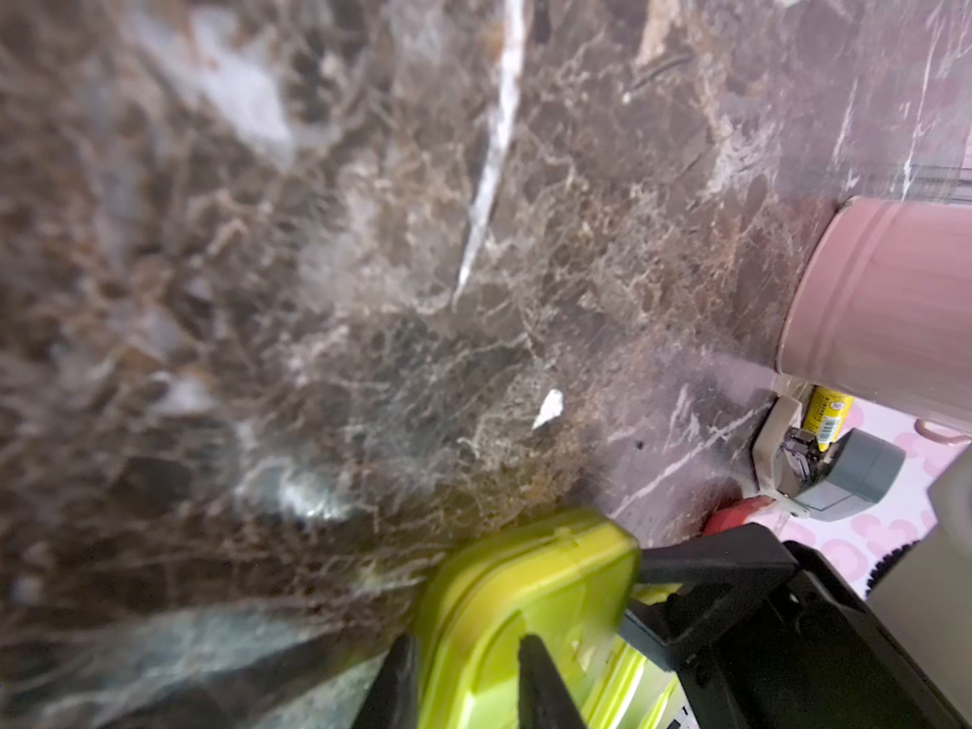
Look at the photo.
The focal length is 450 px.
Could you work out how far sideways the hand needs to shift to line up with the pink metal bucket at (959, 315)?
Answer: 20.0 cm to the right, approximately.
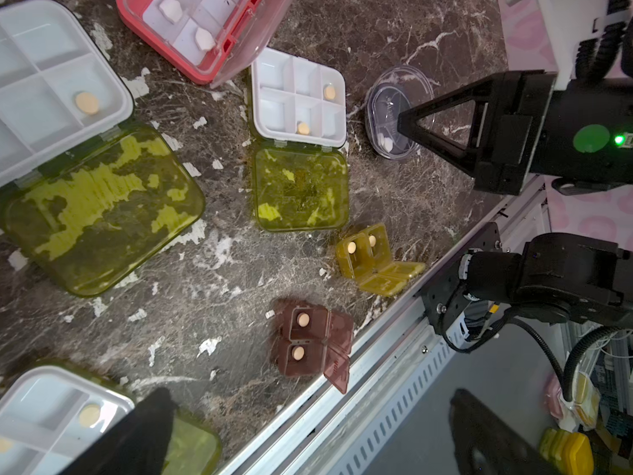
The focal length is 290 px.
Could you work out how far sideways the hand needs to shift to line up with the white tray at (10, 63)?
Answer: 15.4 cm to the left, approximately.
